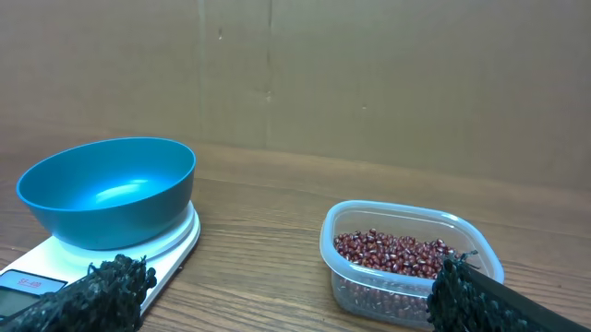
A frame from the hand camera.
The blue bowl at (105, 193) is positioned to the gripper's left.
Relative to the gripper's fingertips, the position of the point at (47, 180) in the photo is higher.
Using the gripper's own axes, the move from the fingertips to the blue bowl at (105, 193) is 238 mm to the left, 118 mm down and 253 mm forward.
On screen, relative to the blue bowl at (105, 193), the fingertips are lower.
